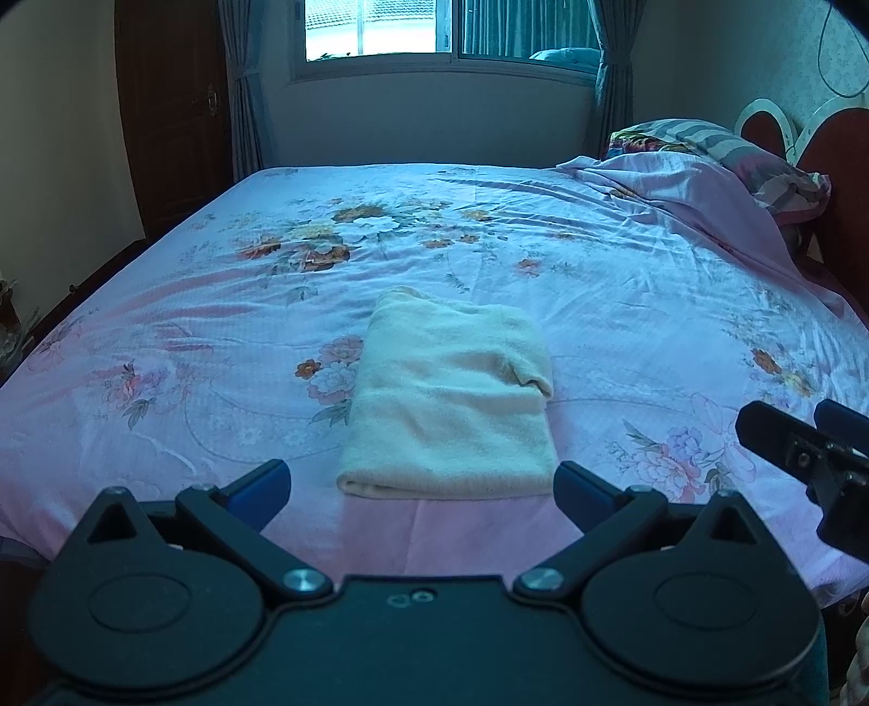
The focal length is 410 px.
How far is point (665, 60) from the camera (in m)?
1.362
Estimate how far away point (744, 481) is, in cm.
30.5
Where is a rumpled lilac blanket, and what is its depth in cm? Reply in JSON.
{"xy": [668, 185], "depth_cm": 83.5}
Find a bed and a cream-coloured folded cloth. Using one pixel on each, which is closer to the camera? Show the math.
Bed: at (163, 348), depth ≈ 49.0 cm
Cream-coloured folded cloth: at (451, 402), depth ≈ 35.6 cm
Compare the depths: 35.6 < 49.0
Answer: cream-coloured folded cloth
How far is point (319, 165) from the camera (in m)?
1.922
